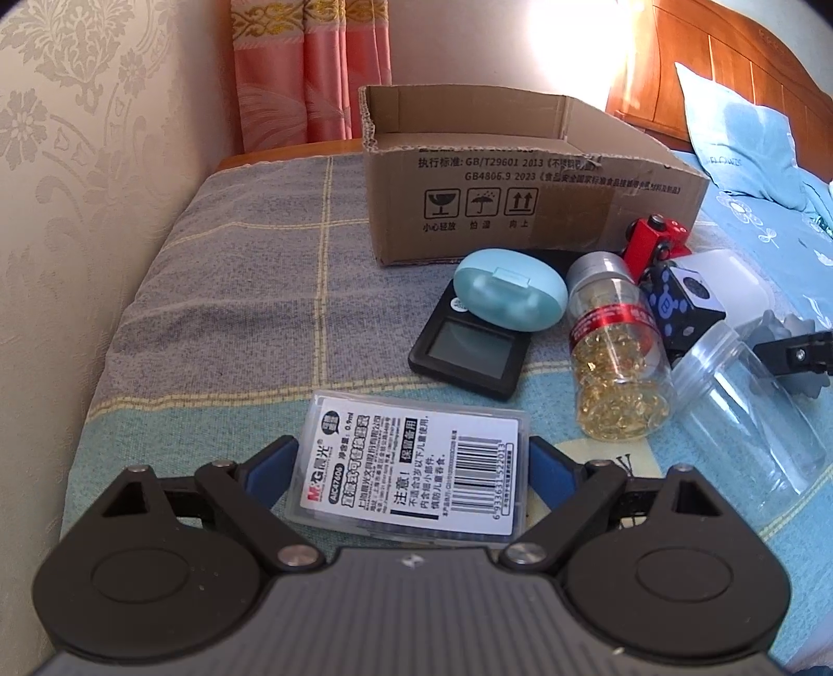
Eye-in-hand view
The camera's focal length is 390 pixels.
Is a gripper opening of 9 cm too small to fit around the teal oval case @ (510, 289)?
No.
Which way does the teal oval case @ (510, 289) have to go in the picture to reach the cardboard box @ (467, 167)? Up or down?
Up.
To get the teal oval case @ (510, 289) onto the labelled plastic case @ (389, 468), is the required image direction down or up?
Down.
